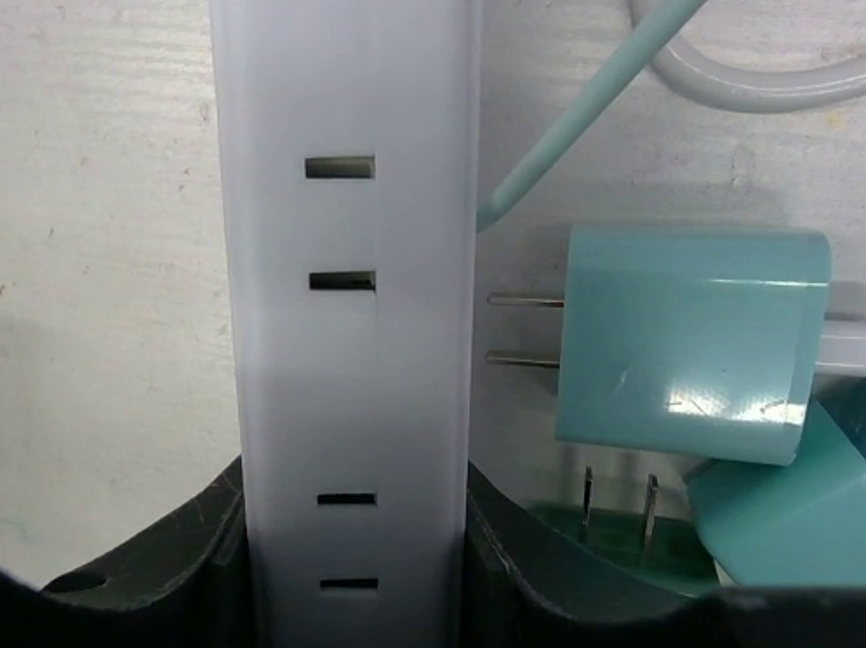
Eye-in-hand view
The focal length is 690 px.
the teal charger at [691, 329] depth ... 118 millimetres
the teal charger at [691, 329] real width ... 42 millimetres
